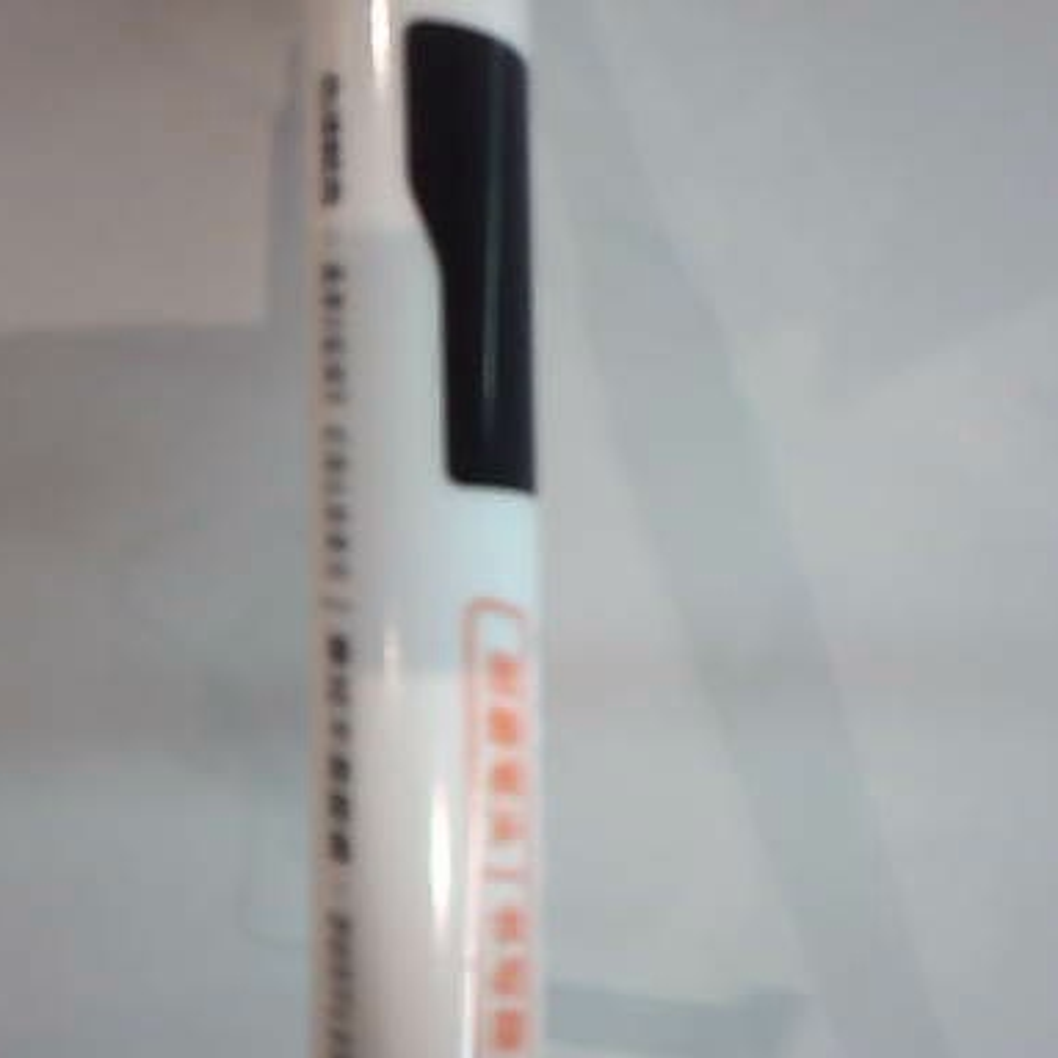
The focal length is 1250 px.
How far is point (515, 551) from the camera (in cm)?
8.9
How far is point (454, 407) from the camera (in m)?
0.087
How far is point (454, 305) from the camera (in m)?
0.088
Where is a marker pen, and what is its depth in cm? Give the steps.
Pixel: (418, 694)
Edge pixels: (321, 662), (540, 662)
Size in the image = 540 - 321 = 219 px
Real size ≈ 1.5 cm
Depth = focal length × real size / size in the image = 1250 × 1.5 / 219 = 8.6 cm
